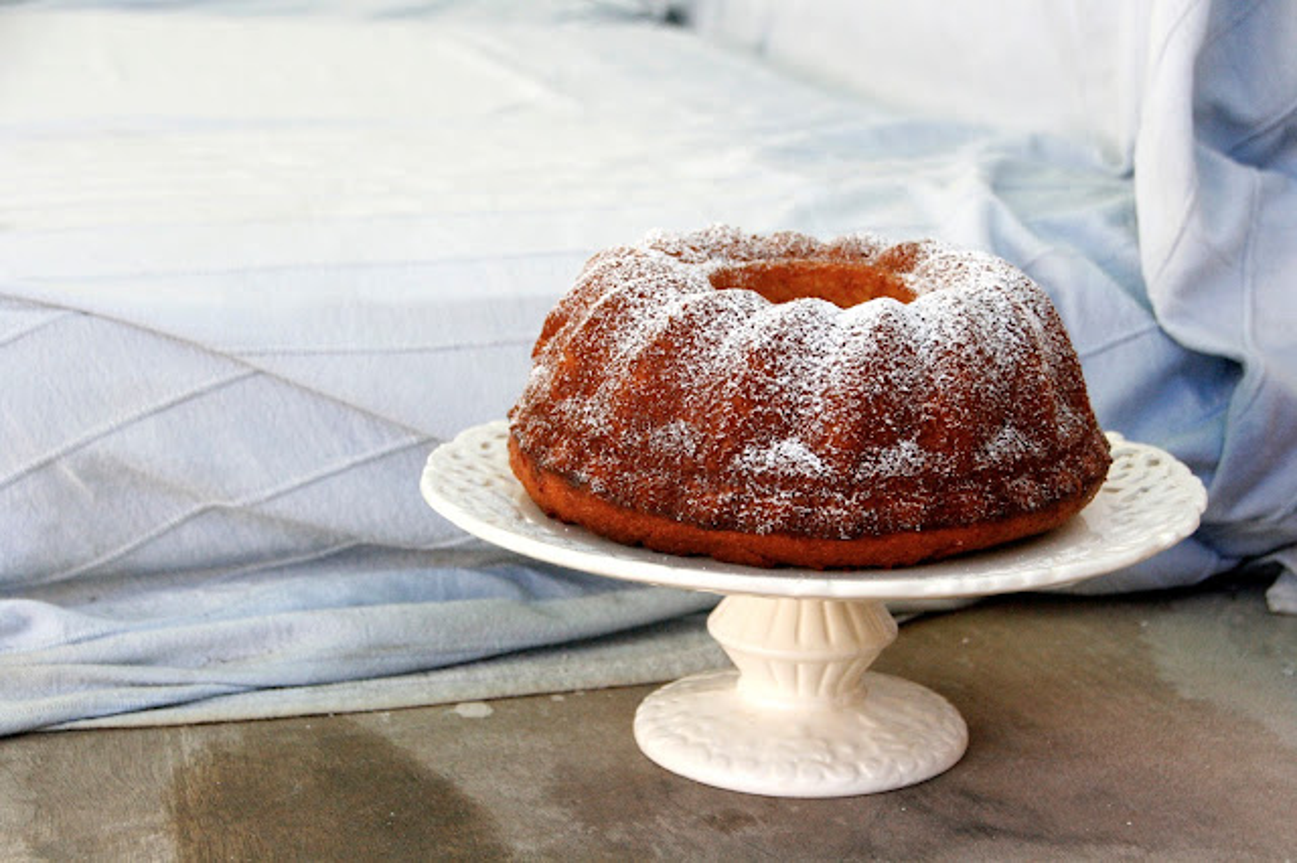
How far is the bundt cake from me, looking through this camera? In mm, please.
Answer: 856
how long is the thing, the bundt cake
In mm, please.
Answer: 213
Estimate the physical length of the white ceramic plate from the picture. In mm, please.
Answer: 291
